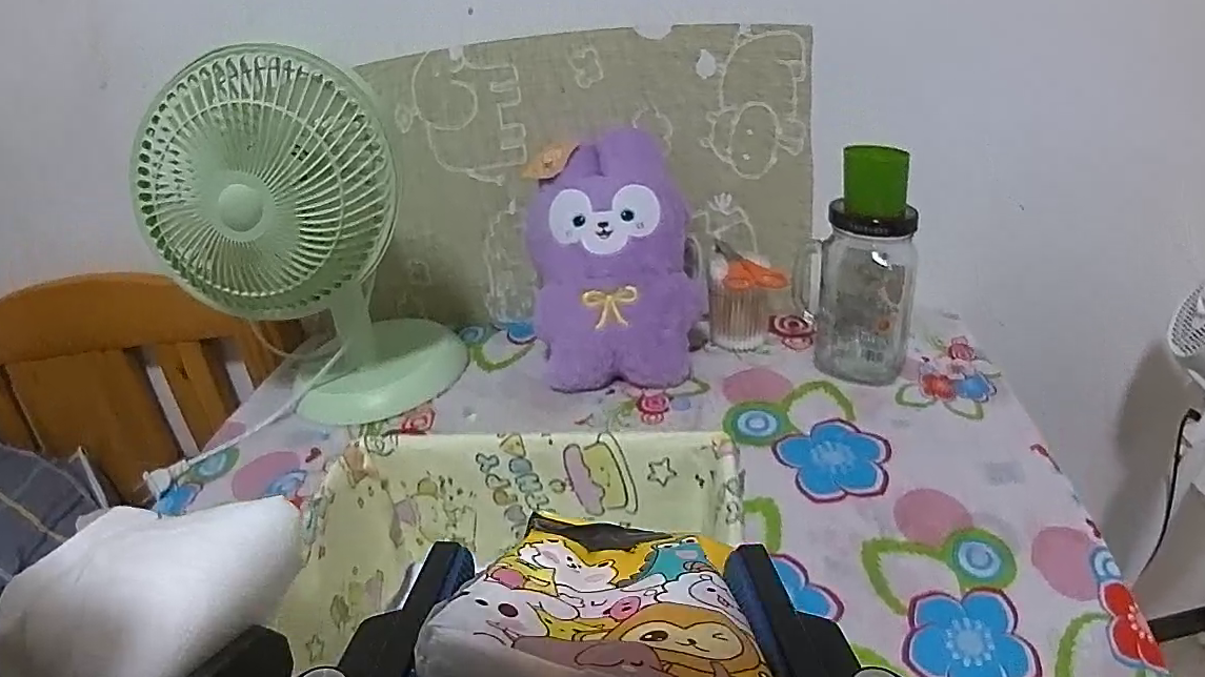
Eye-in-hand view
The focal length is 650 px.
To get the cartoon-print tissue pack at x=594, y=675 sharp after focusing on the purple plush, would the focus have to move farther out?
No.
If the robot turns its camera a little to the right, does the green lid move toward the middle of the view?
Yes.
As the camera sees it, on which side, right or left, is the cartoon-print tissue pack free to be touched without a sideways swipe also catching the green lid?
Left.
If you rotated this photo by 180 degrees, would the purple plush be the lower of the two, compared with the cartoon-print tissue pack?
Yes.
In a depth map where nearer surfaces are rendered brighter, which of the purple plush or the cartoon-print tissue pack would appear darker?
The purple plush.
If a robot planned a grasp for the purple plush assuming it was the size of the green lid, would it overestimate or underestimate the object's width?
Underestimate.
